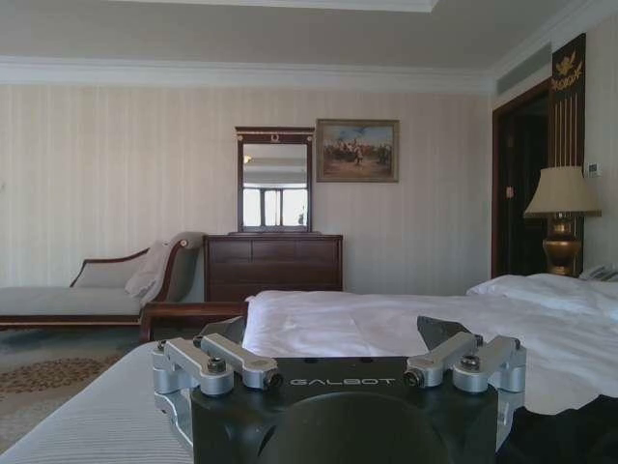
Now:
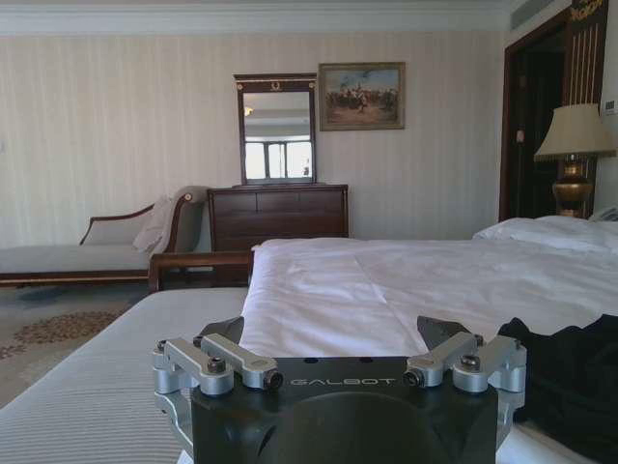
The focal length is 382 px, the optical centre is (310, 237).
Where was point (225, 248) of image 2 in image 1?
[219, 297]
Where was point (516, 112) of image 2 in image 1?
[505, 170]
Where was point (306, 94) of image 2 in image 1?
[304, 146]
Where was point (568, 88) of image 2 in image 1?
[553, 151]
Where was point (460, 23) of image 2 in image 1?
[450, 87]
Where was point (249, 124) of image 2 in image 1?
[247, 171]
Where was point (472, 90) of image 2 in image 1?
[463, 148]
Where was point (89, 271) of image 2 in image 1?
[77, 315]
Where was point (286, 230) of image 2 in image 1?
[280, 278]
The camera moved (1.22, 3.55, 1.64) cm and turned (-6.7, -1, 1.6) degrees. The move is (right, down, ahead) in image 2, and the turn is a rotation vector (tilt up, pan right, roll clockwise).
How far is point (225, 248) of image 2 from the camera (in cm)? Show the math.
Match in image 1: (219, 297)
Lens distortion: small
With the camera's turn undone = (219, 297) rotated by (6.7, 1, -1.6) degrees = (228, 254)
Parallax in y = 254 - 248 = 6 px, too small to triangulate
Estimated depth: about 318.0 cm
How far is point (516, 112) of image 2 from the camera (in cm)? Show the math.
Match in image 1: (505, 170)
Lens distortion: small
With the camera's turn undone = (505, 170) rotated by (6.7, 1, -1.6) degrees = (517, 116)
Parallax in y = 116 - 112 = 4 px, too small to triangulate
Estimated depth: about 349.8 cm
